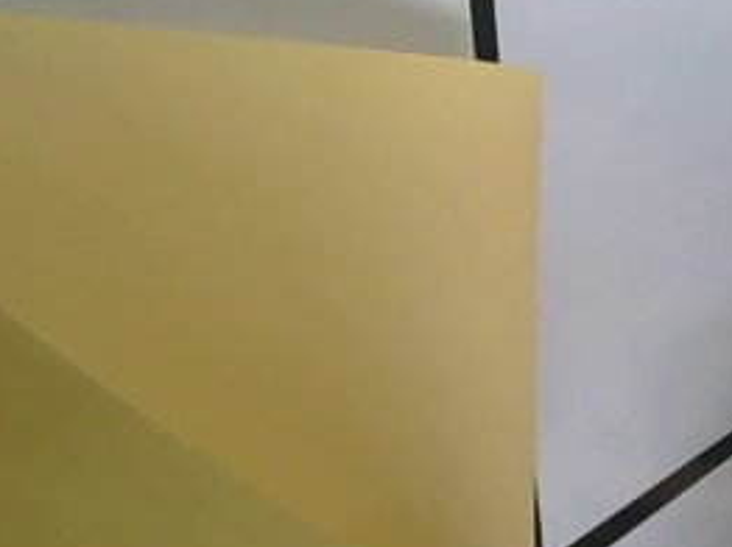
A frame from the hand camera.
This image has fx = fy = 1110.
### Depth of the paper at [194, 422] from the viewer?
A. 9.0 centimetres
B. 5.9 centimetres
A

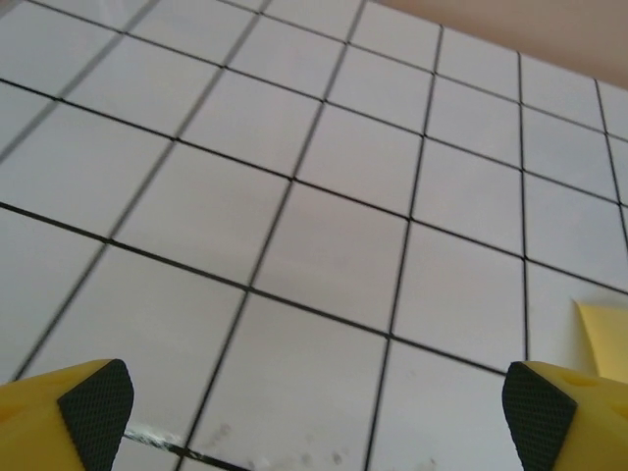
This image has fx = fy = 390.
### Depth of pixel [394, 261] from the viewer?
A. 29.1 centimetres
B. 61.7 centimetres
A

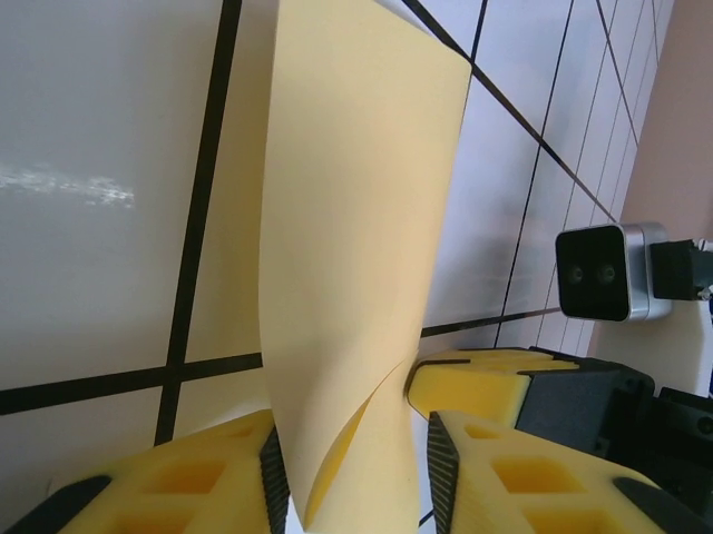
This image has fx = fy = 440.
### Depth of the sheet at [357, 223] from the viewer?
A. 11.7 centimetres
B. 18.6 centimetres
A

